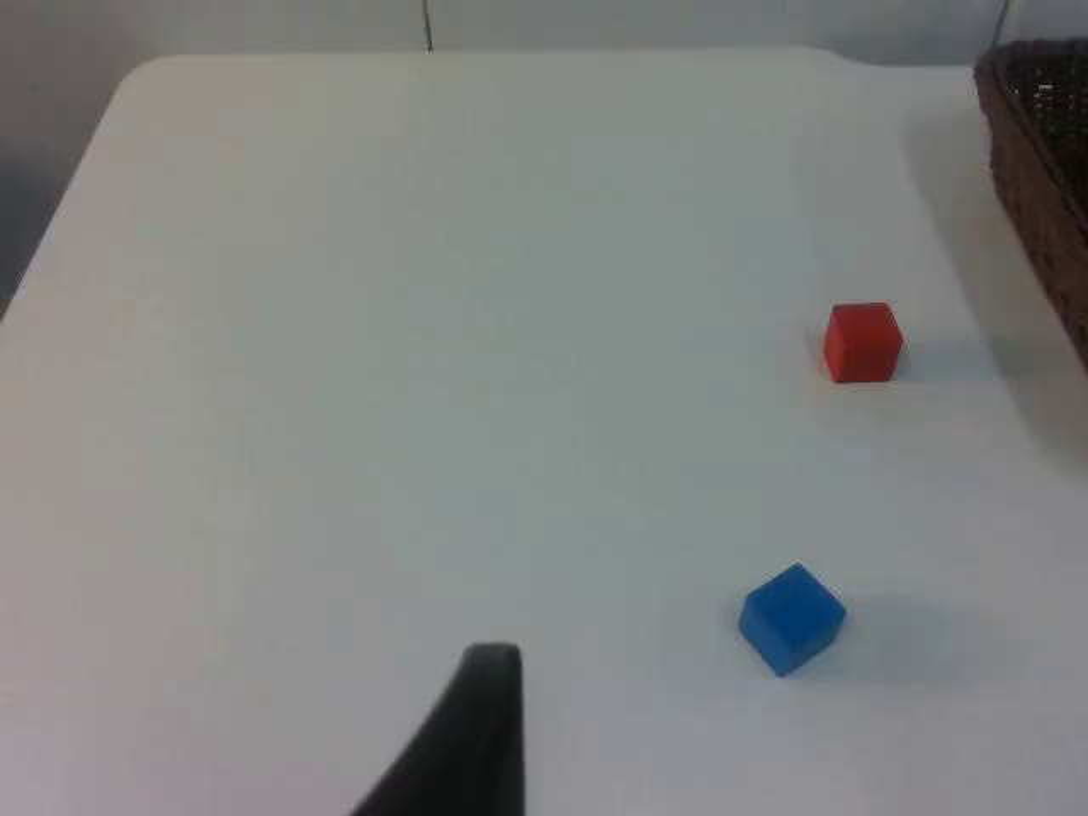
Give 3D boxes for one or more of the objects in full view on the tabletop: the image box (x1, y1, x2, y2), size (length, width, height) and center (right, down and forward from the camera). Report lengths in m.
blue cube: [740, 564, 847, 677]; [0.033, 0.032, 0.027]; [0.101, 0.091, 0.426] m
red cube: [824, 303, 903, 382]; [0.031, 0.028, 0.030]; [0.158, -0.030, 0.527] m

